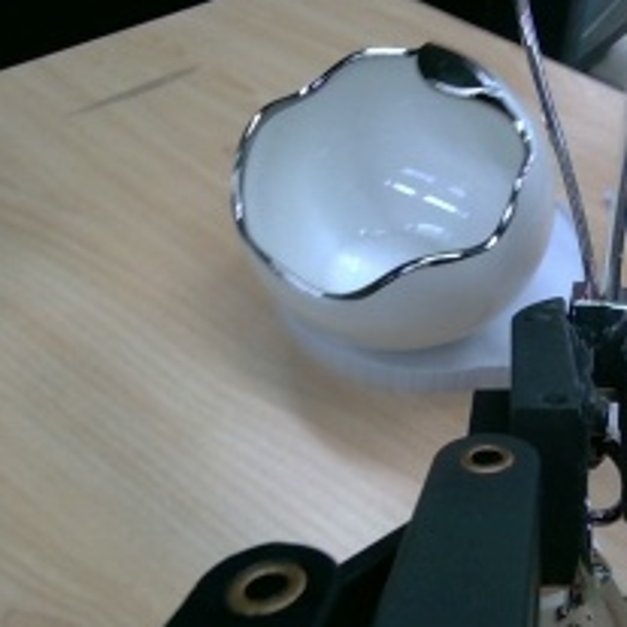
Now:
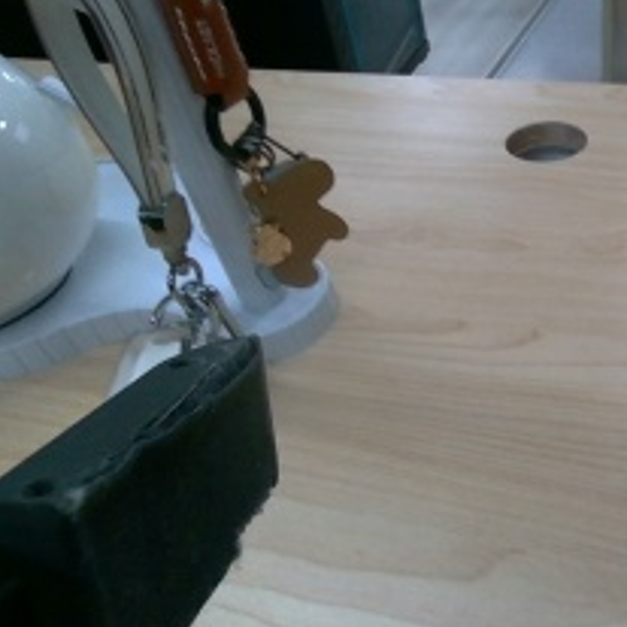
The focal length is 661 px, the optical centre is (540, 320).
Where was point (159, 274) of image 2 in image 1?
hidden
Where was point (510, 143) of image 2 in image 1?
out of view
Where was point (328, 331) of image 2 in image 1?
out of view
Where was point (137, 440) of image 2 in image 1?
on the gripper
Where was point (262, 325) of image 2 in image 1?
out of view
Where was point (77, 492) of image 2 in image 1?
on the gripper
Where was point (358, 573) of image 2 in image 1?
out of view
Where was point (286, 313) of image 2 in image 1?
out of view
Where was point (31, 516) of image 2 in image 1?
on the gripper
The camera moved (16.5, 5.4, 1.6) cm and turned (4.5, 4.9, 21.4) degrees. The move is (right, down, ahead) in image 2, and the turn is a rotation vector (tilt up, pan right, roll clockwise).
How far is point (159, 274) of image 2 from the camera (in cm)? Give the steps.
In image 1: hidden, so can't triangulate
Depth by eye ≈ 30.3 cm
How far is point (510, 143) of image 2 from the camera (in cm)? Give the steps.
In image 1: out of view, so can't triangulate
Depth by eye ≈ 40.6 cm
